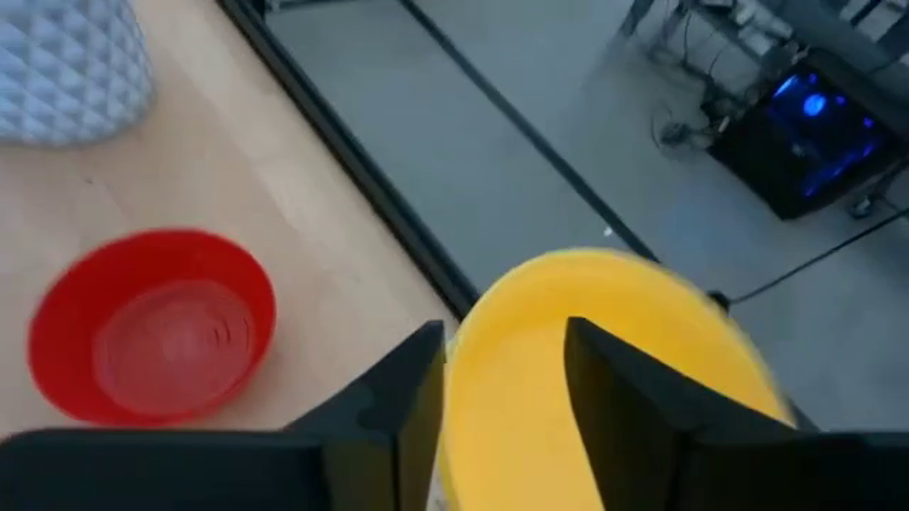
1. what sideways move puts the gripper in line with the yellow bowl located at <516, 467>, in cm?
right 1.2 centimeters
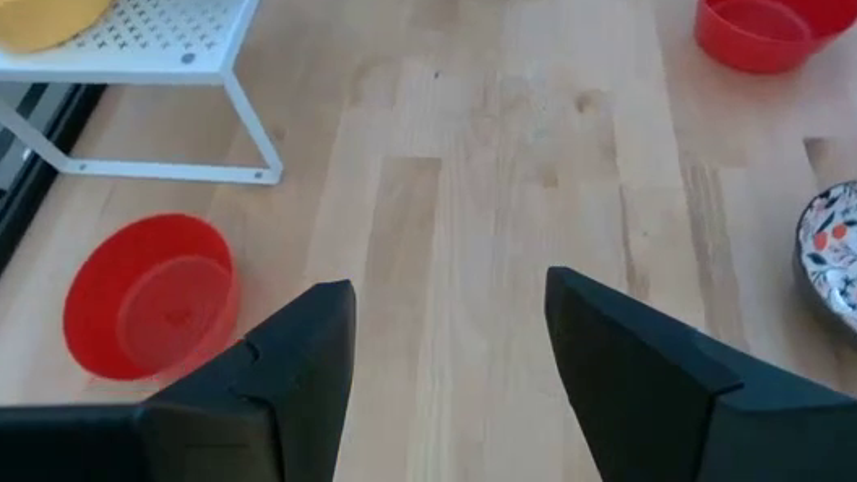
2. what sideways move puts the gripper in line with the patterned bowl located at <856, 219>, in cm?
right 28.6 centimeters
